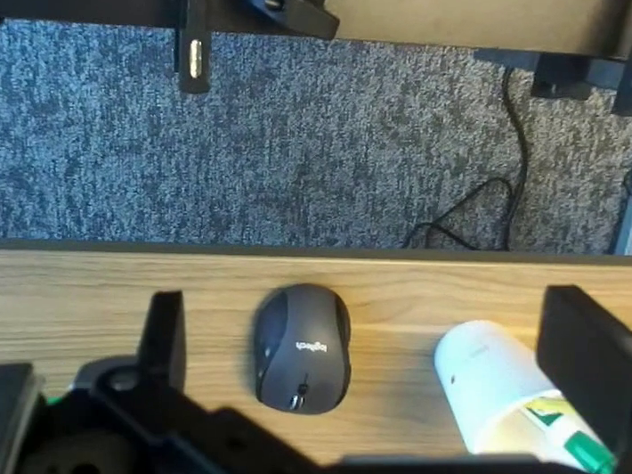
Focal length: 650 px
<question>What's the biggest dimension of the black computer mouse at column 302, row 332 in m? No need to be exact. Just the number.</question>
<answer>0.09</answer>
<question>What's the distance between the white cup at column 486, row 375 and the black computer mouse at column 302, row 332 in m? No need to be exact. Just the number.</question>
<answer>0.12</answer>
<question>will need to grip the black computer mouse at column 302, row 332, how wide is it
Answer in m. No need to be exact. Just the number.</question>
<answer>0.06</answer>
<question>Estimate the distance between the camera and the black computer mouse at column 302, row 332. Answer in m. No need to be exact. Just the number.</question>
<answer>0.43</answer>
